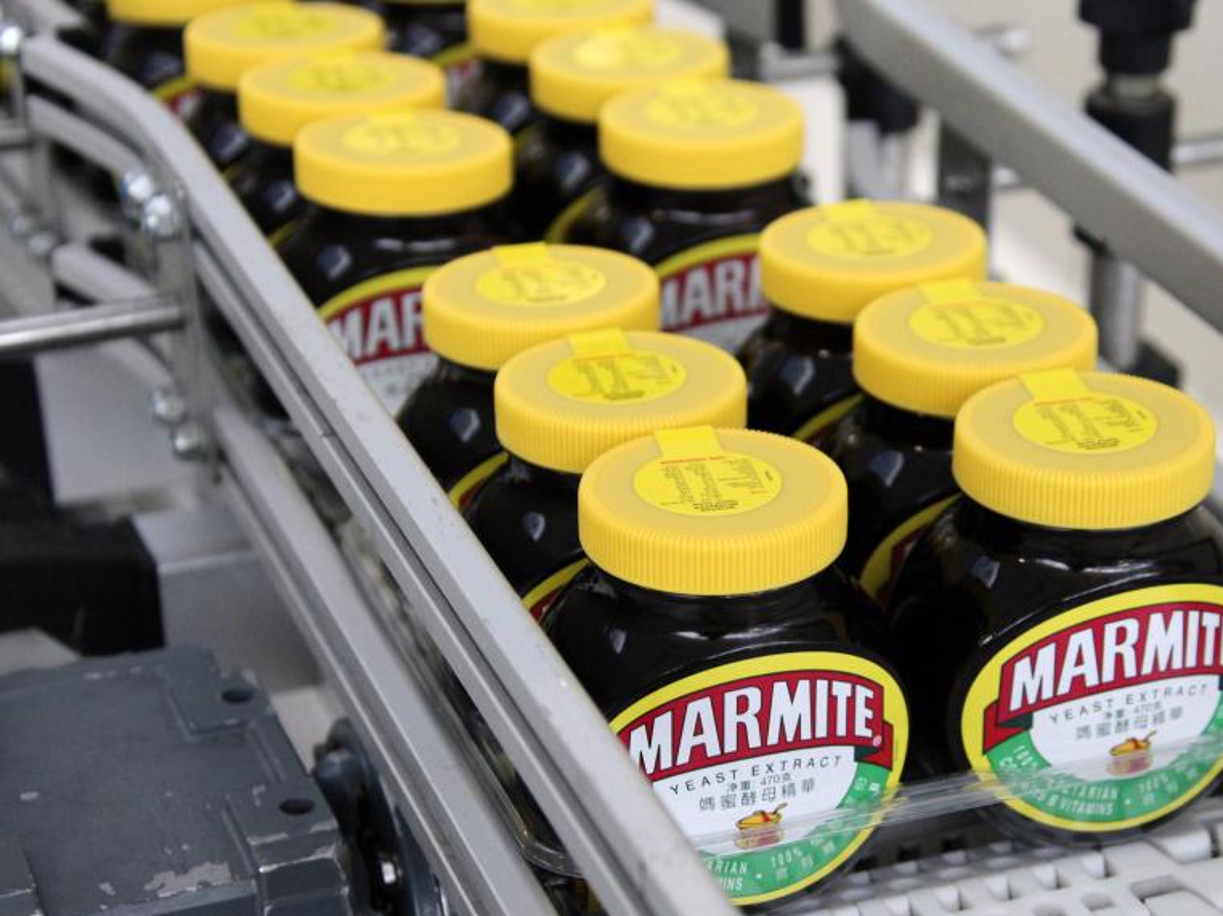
viewer distance to the jar label @ (1117, 705) - 83 cm.
lens-to-yellow cap rim @ (713, 535) distance - 78 cm.
range to the yellow tamper seal sticker @ (703, 477) - 82 cm.
range to the marmite jar @ (735, 650) - 78 cm.
